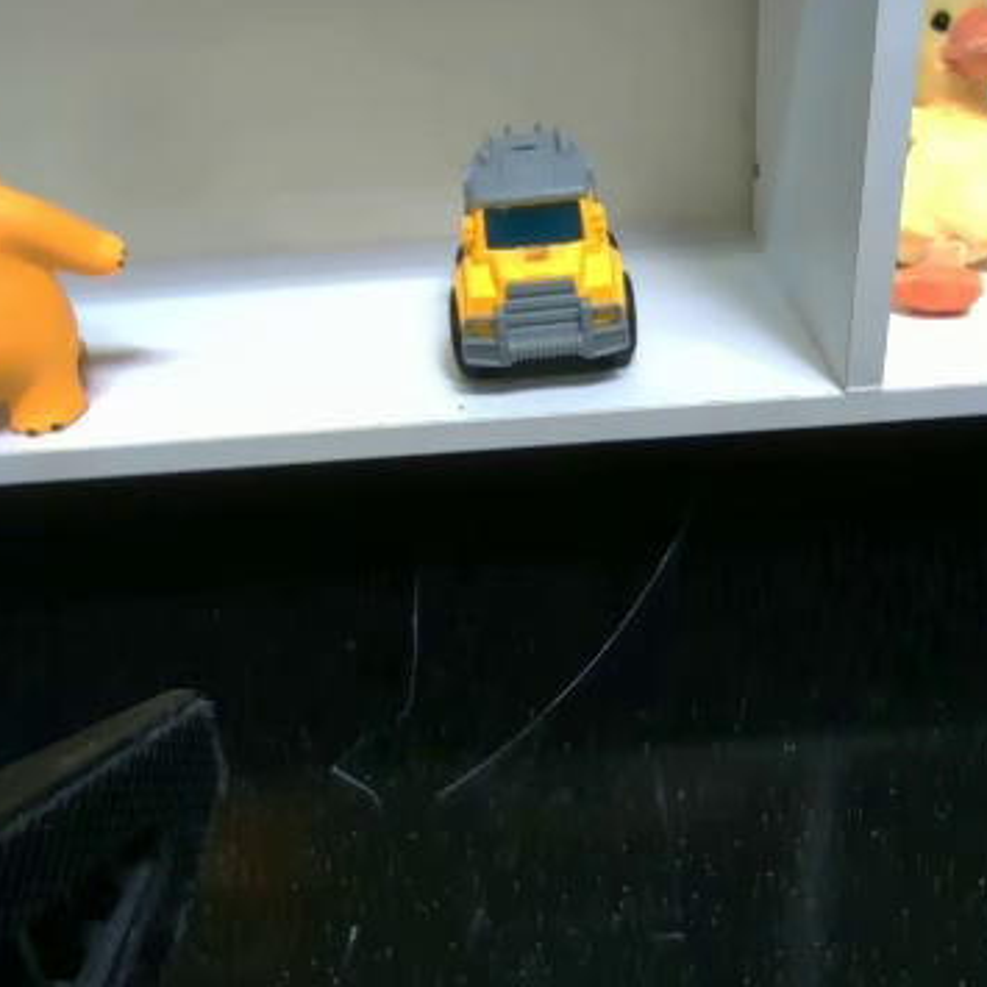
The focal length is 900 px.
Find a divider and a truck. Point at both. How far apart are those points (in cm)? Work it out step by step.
Divider: at (827, 179), depth: about 30.6 cm
Truck: at (540, 257), depth: about 30.7 cm
Difference in the image plane: about 10.1 cm
Depth difference = 30.7 - 30.6 = 0.1 cm
Total distance = sqrt(difference in the image plane^2 + depth difference^2) = sqrt(10.1^2 + 0.1^2) = 10.1 cm
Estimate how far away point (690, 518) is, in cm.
41.1
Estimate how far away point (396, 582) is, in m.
0.383
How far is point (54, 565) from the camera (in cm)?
40.9
